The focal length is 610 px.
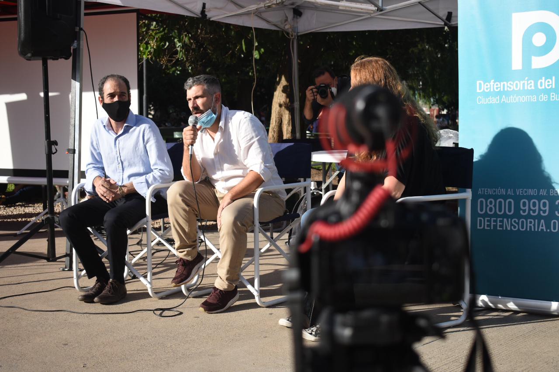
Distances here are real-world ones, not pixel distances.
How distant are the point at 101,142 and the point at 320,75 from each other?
2.72 m

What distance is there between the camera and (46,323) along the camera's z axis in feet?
12.7

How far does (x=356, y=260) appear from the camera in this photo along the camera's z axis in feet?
4.05

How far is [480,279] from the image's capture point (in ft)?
13.1

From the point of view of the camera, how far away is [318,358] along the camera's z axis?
50.3 inches

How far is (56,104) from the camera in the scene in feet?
23.3

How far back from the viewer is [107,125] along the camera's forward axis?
4.83 m

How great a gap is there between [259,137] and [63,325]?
1.78 metres

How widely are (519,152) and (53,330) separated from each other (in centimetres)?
309

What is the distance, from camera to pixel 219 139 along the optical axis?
438cm

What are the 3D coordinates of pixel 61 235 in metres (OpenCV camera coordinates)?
(-2.60, 0.60, 7.22)

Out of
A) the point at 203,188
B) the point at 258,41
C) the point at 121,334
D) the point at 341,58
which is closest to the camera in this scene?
the point at 121,334

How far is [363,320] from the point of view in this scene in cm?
119

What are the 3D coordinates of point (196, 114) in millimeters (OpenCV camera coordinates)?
(-599, -520, 4383)

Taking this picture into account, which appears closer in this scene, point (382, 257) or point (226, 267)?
point (382, 257)

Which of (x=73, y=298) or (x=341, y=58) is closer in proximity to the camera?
(x=73, y=298)

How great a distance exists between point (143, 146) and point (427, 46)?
11944mm

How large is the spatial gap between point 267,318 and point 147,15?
711 centimetres

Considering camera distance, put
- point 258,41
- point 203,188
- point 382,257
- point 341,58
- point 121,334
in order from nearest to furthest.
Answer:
point 382,257, point 121,334, point 203,188, point 258,41, point 341,58

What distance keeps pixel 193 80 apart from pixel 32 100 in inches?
147

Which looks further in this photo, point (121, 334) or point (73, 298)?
point (73, 298)

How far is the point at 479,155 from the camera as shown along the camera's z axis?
3922 millimetres

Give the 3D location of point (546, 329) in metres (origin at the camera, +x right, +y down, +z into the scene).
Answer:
(1.56, 0.84, 3.53)
